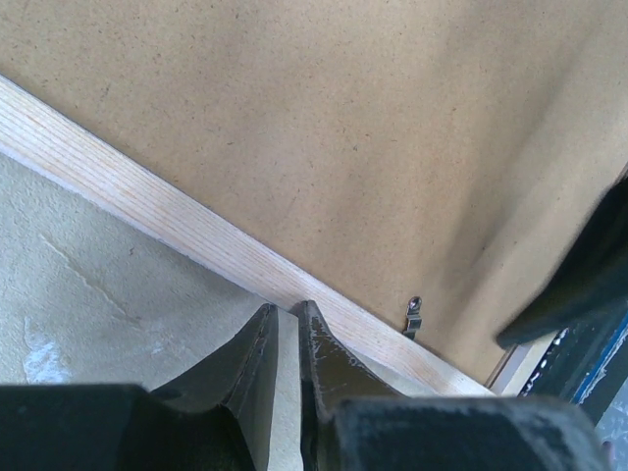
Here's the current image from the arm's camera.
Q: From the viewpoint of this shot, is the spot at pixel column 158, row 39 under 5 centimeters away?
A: No.
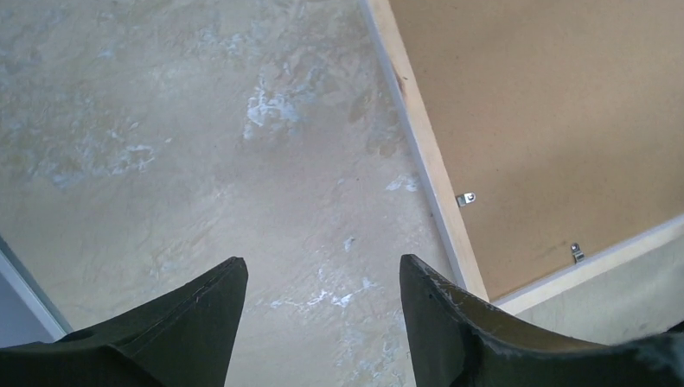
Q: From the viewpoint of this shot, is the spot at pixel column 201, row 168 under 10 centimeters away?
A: No.
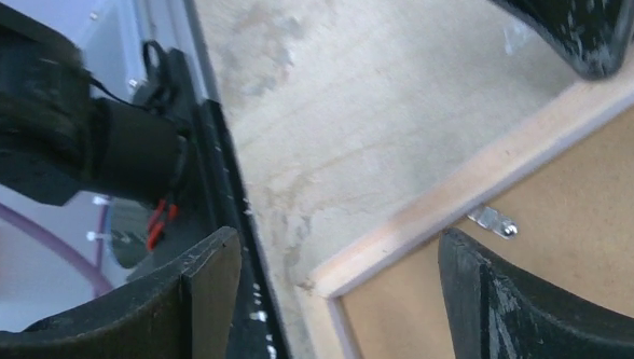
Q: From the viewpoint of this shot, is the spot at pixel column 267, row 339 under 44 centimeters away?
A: Yes.
